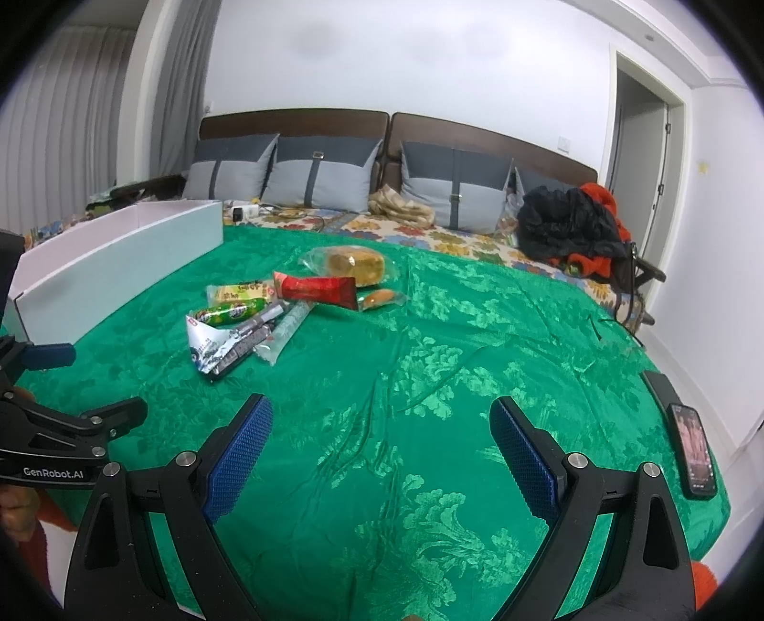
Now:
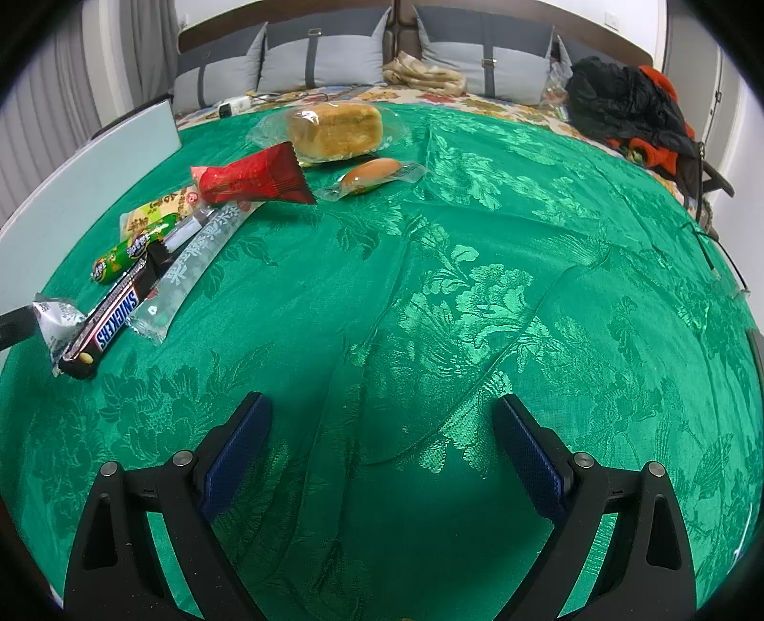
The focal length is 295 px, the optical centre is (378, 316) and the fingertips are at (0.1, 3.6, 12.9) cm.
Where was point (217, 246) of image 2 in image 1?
[297, 323]
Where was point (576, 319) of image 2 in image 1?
[485, 368]
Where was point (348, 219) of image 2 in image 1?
[369, 322]
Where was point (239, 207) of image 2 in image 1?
[308, 304]
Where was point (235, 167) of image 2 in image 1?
[311, 282]
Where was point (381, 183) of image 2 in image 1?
[384, 304]
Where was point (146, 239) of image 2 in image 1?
[244, 308]
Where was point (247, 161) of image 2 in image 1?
[322, 280]
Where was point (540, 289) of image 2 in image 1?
[466, 355]
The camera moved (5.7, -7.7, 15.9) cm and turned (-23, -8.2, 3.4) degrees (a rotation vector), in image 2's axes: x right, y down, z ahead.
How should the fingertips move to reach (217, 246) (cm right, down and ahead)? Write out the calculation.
Match in image 1: (297, 323)
Lens distortion: too large to triangulate
Depth: about 16.9 cm
Right of the camera: about -10.6 cm
Down from the camera: about -4.7 cm
From the fingertips = (right, down, depth) - fingertips = (-10.6, -4.7, 16.9) - (0.1, 3.6, 12.9) = (-10.7, -8.3, 4.0) cm
Would closing now pinch that exact spot? no
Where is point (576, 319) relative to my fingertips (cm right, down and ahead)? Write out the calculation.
Match in image 1: (485, 368)
Lens distortion: large, but it mostly cancels out here
With the camera's turn undone = (485, 368) rotated by (23, 8.2, -3.4) degrees = (538, 239)
Shift in y = 239 - 319 = -80 px
Pixels from centre = 239 - 316 = -77 px
Depth = (focal length * move down - pixels from centre * move ahead) / shift = (295 * (-7.7) - (-77) * 15.9) / (-80) = (-2271.5 - (-1224.3)) / (-80) = -1047.2 / (-80) = 13.1 cm
Right of the camera: about 10.5 cm
Down from the camera: about 0.2 cm
From the fingertips = (right, down, depth) - fingertips = (10.5, 0.2, 13.1) - (0.1, 3.6, 12.9) = (10.4, -3.4, 0.2) cm
Would closing now pinch that exact spot? no
